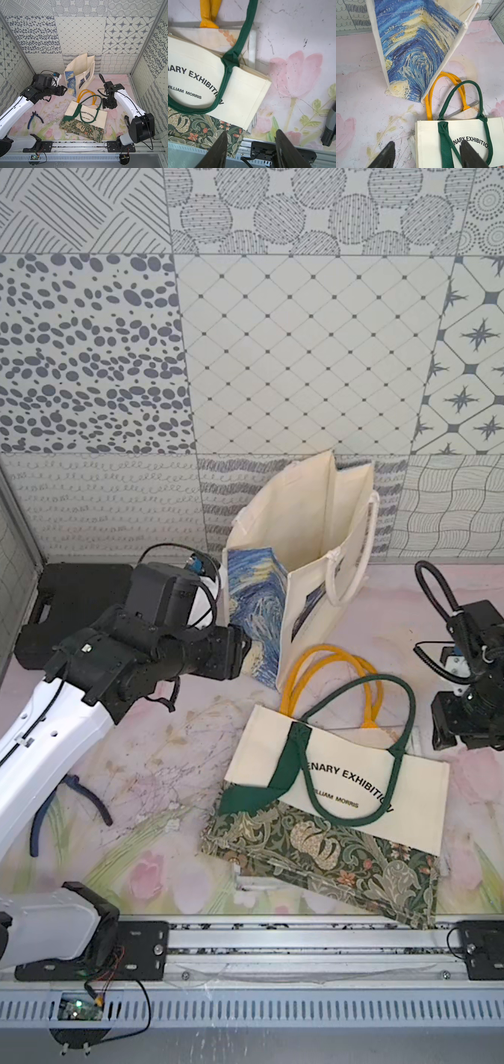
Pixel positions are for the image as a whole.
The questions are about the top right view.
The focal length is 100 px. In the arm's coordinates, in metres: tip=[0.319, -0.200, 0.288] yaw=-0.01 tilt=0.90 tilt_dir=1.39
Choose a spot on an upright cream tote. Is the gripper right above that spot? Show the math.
Upright cream tote: pixel (413, 45)
Where the gripper would land: (410, 139)
Offset right in the picture: about -0.017 m (as if seen from straight overhead; perspective puts the point's pixel right of the landing spot)
Offset up in the picture: about 0.169 m
Picture right, in the arm's axes = (cos(yaw), sin(yaw)) = (cos(-0.01), sin(-0.01)) = (1.000, -0.010)
Picture up, in the arm's axes = (-sin(yaw), cos(yaw)) = (0.010, 1.000)
Move = offset right * picture right + offset up * picture up = -0.017 * (1.000, -0.010) + 0.169 * (0.010, 1.000) = (-0.015, 0.169) m
New position = tip + move = (0.319, -0.200) + (-0.015, 0.169) = (0.304, -0.031) m
Length of the move = sqrt((-0.015)^2 + 0.169^2) = 0.170 m
Lined up (within 0.02 m)? 0.170 >= 0.02, so no
